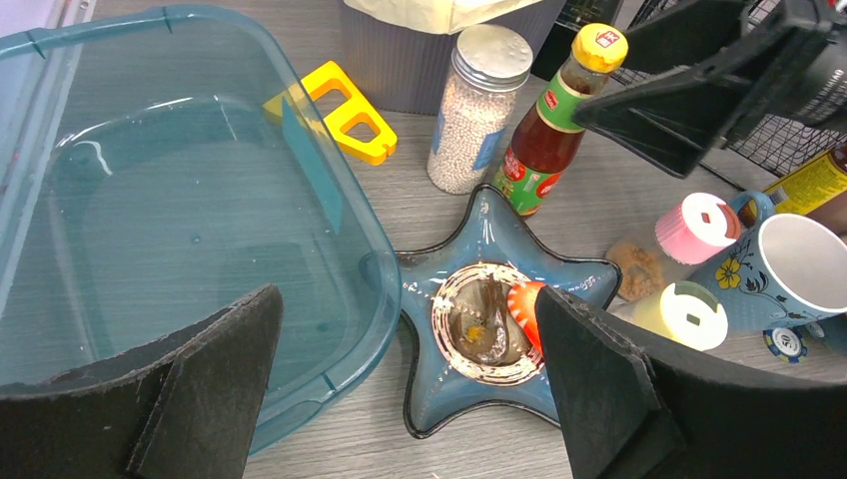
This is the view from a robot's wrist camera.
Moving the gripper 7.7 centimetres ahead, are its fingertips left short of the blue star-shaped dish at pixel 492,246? yes
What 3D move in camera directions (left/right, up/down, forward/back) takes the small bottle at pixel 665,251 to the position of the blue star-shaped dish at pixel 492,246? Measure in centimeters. 13.0 left, 0.3 up, 4.5 forward
